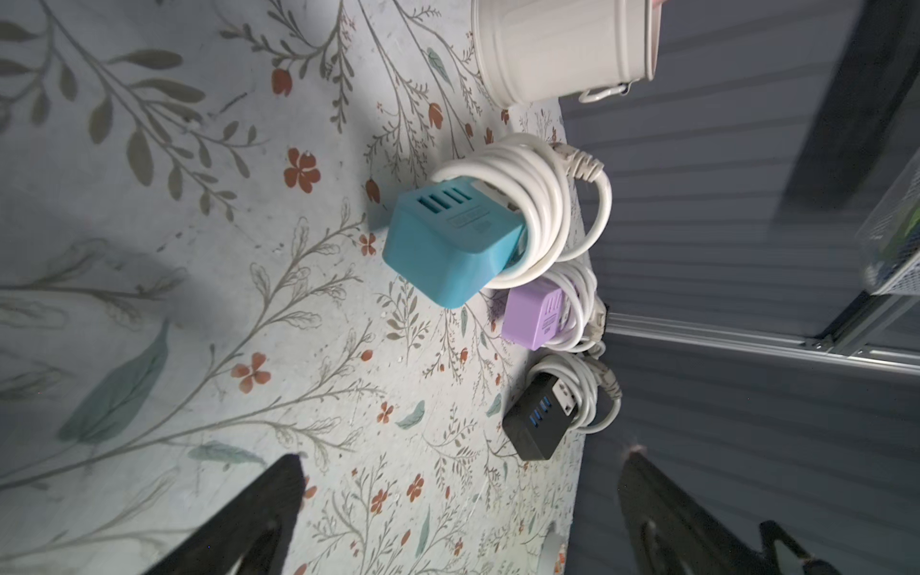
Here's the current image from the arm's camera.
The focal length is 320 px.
<question>Need the black power strip at (541, 414)'s length.</question>
<answer>Maybe 8.6 cm.</answer>
<question>Looking at the picture, what's the actual width of the black power strip at (541, 414)?</question>
<answer>Somewhere near 5.7 cm.</answer>
<question>depth from camera for the black power strip at (541, 414)</question>
<answer>Its depth is about 32.6 cm.</answer>
